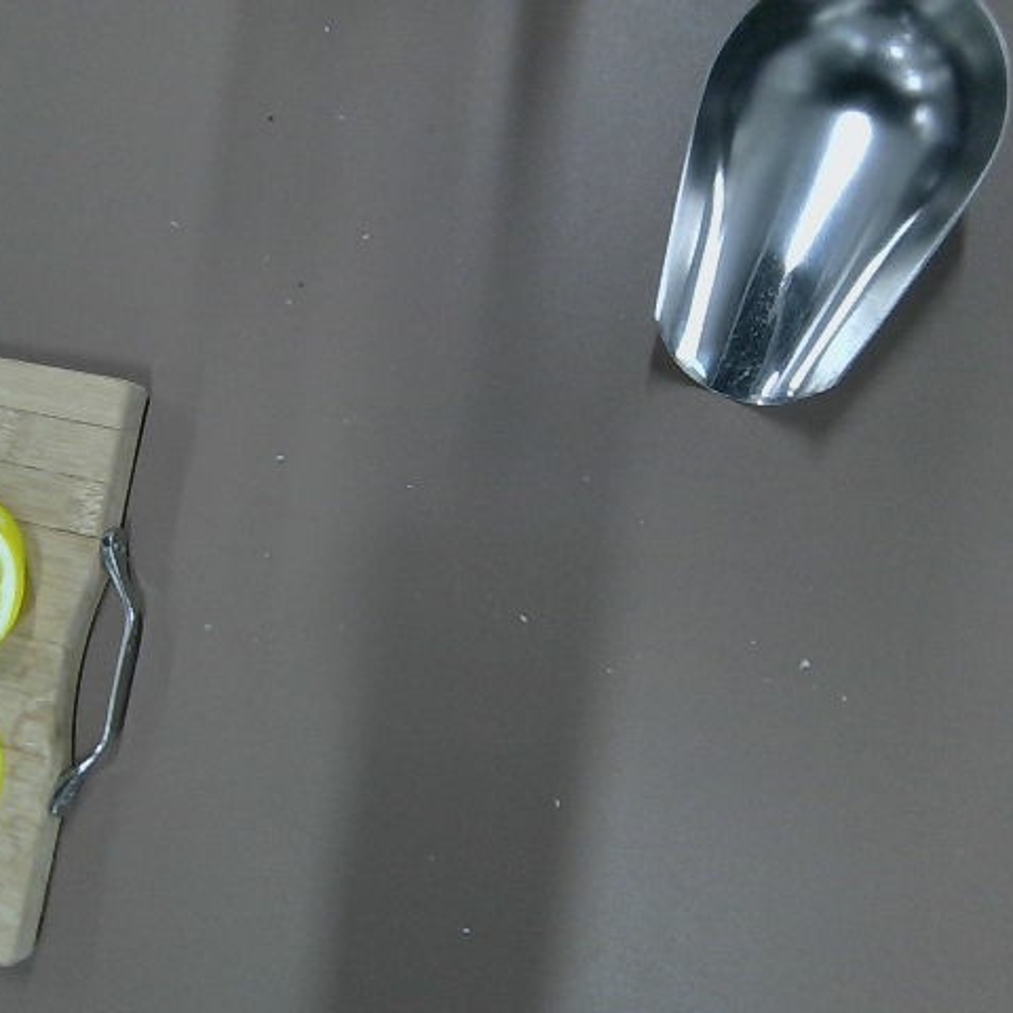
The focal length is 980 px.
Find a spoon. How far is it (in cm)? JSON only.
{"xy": [853, 115], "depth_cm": 33.3}
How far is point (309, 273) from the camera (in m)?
0.400
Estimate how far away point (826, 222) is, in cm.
33.5
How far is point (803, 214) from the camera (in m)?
0.337
